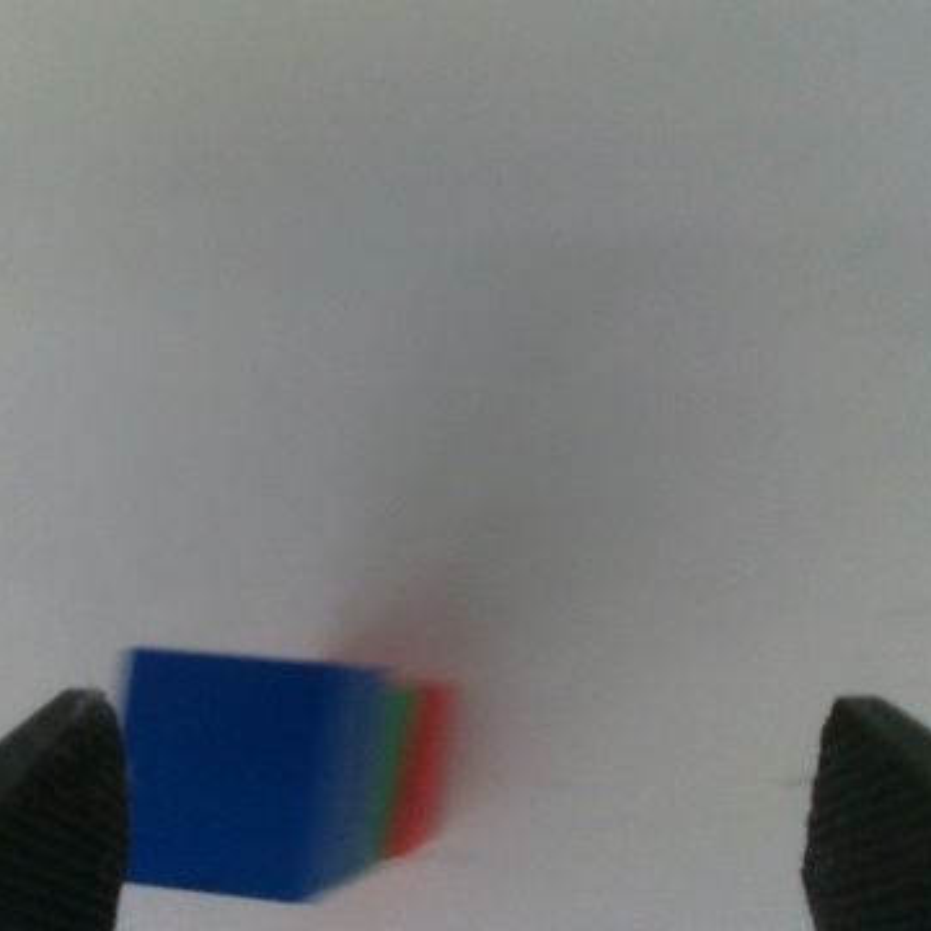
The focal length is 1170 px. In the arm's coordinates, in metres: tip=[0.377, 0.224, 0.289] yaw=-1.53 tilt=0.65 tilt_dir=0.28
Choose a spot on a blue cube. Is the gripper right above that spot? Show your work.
Blue cube: at (254, 759)
Going straight down, the gripper lands at: (577, 800)
Offset right in the picture ≈ -0.067 m
Offset up in the picture ≈ 0.008 m
Picture right, in the arm's axes = (cos(yaw), sin(yaw)) = (cos(-1.53), sin(-1.53)) = (0.041, -0.999)
Picture up, in the arm's axes = (-sin(yaw), cos(yaw)) = (0.999, 0.041)
Move = offset right * picture right + offset up * picture up = -0.067 * (0.041, -0.999) + 0.008 * (0.999, 0.041) = (0.005, 0.067) m
New position = tip + move = (0.377, 0.224) + (0.005, 0.067) = (0.382, 0.291) m
Distance to move = sqrt(0.005^2 + 0.067^2) = 0.067 m
Lined up (within 0.02 m)? 0.067 >= 0.02, so no
